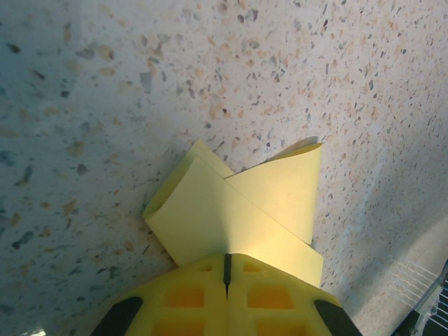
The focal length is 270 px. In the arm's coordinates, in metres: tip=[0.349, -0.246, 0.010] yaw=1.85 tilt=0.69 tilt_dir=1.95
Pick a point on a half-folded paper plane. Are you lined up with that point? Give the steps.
Half-folded paper plane: pixel (238, 210)
Going straight down, the gripper lands at: (223, 264)
Gap right in the image ~ 0.005 m
Gap up in the image ~ 0.020 m
Image right, in the arm's axes = (cos(yaw), sin(yaw)) = (cos(1.85), sin(1.85)) = (-0.276, 0.961)
Image up, in the arm's axes = (-sin(yaw), cos(yaw)) = (-0.961, -0.276)
Move = gap right * image right + gap up * image up = 0.005 * (-0.276, 0.961) + 0.020 * (-0.961, -0.276) = (-0.021, -0.001) m
New position = tip + move = (0.349, -0.246) + (-0.021, -0.001) = (0.328, -0.247) m
Distance to move = sqrt((-0.021)**2 + (-0.001)**2) = 0.021 m
Lined up (within 0.02 m)? 0.021 >= 0.02, so no
